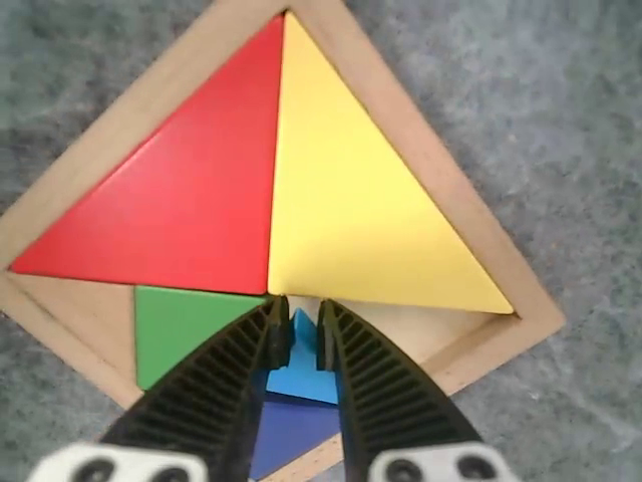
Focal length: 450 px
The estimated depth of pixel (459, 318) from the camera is 0.142 metres.
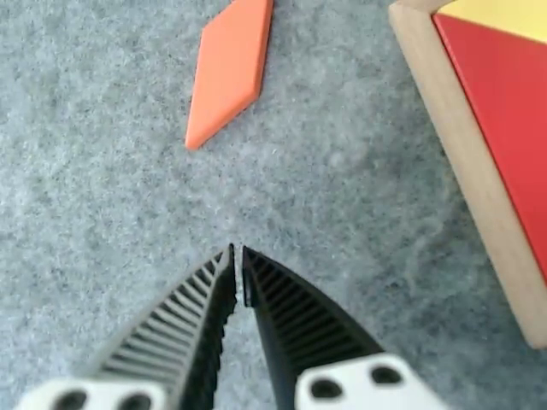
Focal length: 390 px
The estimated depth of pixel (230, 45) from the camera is 0.146 metres.
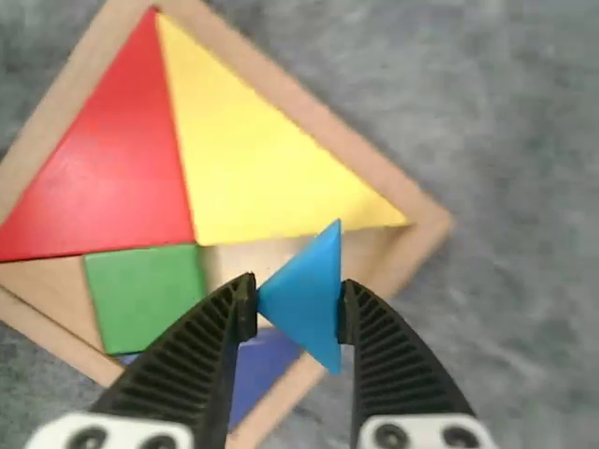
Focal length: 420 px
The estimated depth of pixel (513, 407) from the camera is 0.165 metres.
